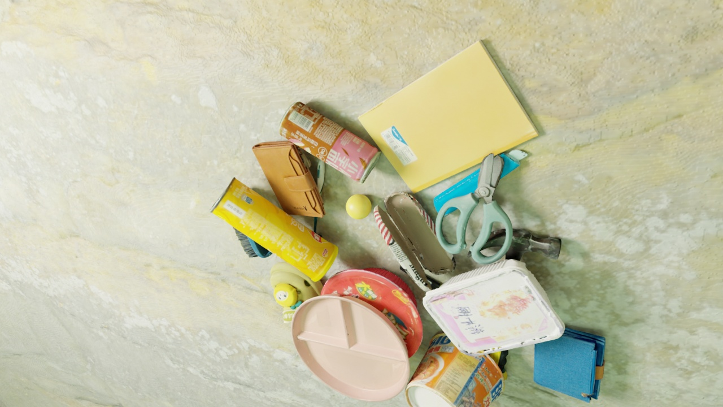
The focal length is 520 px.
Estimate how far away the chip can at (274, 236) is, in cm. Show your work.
Opposite edges: (221, 194), (330, 267)
Physical span across the line of sight ≈ 21.7 cm
Span in the image = √((330 − 221)² + (267 − 194)²) = 131 px
Distance = focal length × physical span / span in the image = 520 × 21.7 / 131 = 86.1 cm
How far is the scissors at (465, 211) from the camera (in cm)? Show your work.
Opposite edges: (489, 153), (489, 264)
Physical span across the line of sight ≈ 15.6 cm
Span in the image = 264 − 153 = 111 px
Distance = focal length × physical span / span in the image = 520 × 15.6 / 111 = 73.1 cm
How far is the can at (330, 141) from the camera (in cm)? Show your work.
Opposite edges: (284, 115), (372, 168)
Physical span across the line of sight ≈ 15.1 cm
Span in the image = √((372 − 284)² + (168 − 115)²) = 103 px
Distance = focal length × physical span / span in the image = 520 × 15.1 / 103 = 76.2 cm
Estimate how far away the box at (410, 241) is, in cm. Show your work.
Opposite edges: (387, 196), (441, 283)
Physical span across the line of sight ≈ 15.7 cm
Span in the image = √((441 − 387)² + (283 − 196)²) = 102 px
Distance = focal length × physical span / span in the image = 520 × 15.7 / 102 = 80.0 cm
